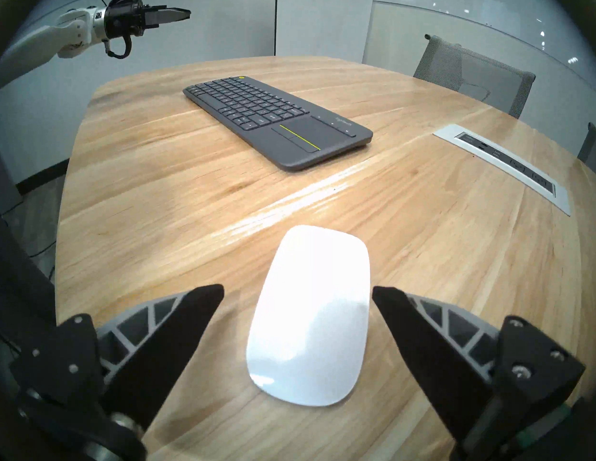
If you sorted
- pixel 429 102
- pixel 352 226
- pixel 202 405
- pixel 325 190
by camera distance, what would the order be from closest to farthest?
pixel 202 405 < pixel 352 226 < pixel 325 190 < pixel 429 102

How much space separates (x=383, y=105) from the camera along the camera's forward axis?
0.446 m

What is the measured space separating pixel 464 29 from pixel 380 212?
2808 mm

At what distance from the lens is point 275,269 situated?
0.146 meters

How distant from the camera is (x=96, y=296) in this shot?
0.411ft

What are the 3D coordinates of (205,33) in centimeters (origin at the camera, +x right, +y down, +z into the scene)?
(-73.2, -155.5, 155.9)

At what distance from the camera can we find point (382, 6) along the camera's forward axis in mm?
2090

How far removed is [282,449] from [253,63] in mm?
891

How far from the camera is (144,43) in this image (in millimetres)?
1344

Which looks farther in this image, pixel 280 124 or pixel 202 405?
pixel 280 124

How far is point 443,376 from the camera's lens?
0.062 meters

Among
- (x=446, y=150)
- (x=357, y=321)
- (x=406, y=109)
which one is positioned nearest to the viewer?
(x=357, y=321)

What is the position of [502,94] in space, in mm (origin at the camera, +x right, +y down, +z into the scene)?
(742, -491, 672)

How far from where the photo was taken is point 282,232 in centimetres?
17.8

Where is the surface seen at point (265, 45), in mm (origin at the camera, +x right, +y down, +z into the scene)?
(-299, -1699, 1920)

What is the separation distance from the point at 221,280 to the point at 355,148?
0.762 feet

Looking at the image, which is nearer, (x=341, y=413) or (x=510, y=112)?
(x=341, y=413)

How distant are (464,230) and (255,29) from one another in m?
2.421

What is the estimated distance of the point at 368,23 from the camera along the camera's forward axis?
2.134 meters

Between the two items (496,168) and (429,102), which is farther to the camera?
(429,102)

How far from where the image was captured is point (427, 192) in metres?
0.233

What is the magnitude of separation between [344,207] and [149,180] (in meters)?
0.187

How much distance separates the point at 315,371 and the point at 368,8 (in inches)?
123.32
